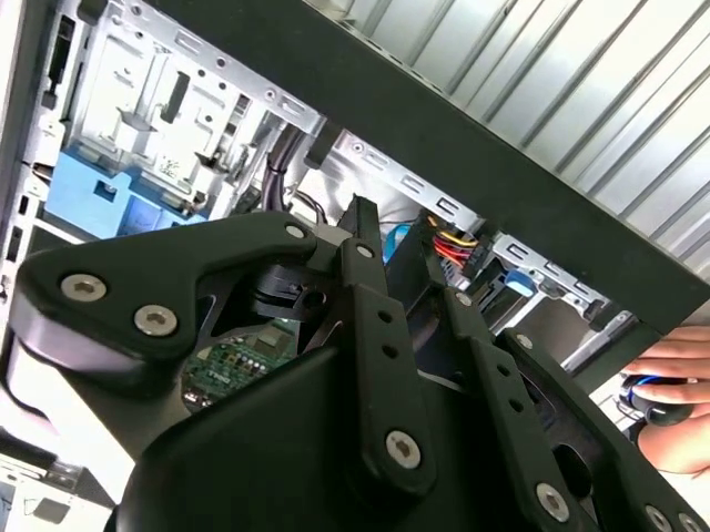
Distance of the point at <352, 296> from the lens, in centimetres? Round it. 10 centimetres
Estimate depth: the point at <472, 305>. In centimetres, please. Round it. 13 centimetres
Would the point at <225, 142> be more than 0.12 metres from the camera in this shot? yes
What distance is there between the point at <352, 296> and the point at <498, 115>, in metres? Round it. 0.32 metres
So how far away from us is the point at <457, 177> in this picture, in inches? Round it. 8 inches
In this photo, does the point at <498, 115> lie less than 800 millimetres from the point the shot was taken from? yes
